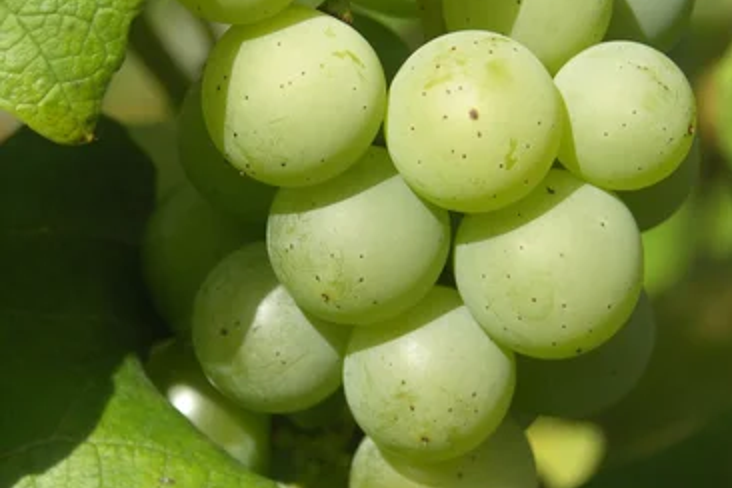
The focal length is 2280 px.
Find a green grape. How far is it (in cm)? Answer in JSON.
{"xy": [551, 269], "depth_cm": 21.9}
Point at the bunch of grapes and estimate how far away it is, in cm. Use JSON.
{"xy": [423, 147], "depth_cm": 21.5}
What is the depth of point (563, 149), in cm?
22.6
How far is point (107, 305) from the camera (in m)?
0.242
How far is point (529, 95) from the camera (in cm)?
21.5
